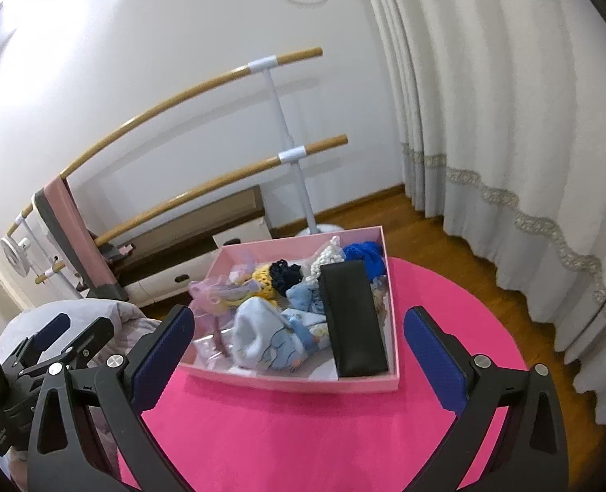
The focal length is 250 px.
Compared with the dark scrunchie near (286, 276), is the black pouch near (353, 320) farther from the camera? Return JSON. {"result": false}
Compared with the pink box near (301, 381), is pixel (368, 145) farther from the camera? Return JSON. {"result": true}
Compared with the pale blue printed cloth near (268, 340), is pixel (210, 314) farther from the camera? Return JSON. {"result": true}
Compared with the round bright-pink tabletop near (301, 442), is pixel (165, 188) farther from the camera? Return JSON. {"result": true}
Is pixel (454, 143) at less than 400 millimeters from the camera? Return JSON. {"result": false}
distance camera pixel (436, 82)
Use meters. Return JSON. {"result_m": 1.025}
